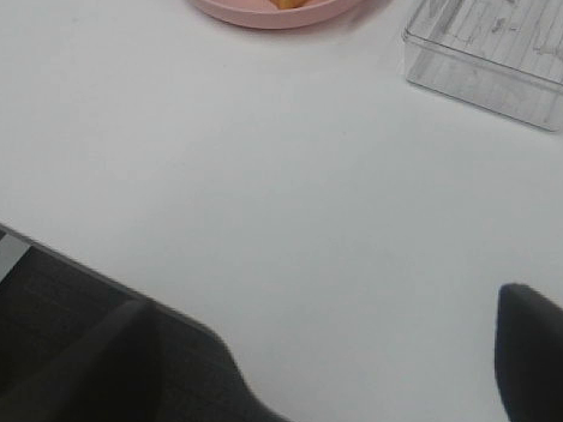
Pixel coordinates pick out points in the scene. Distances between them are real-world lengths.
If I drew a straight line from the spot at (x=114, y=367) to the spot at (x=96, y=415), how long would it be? 0.8 centimeters or so.
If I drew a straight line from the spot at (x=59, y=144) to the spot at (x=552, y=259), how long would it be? 34.2 centimeters or so.
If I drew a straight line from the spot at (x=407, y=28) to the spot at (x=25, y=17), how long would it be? 31.5 centimeters or so.
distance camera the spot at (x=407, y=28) It's roughly 41.7 centimeters from the lens.
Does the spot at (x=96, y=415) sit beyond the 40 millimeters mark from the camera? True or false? True
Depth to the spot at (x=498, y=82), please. 40.7 centimeters from the camera.
